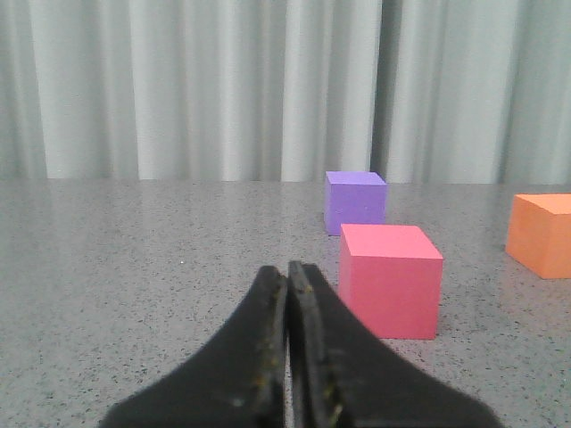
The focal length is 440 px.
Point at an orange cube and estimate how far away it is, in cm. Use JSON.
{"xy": [542, 234], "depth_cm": 38.9}
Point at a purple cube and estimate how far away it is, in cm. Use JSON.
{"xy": [356, 201], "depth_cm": 47.1}
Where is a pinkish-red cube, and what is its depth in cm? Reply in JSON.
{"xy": [390, 279], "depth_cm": 28.6}
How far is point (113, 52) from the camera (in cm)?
67.8
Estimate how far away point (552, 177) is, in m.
0.737
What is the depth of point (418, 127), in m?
0.716
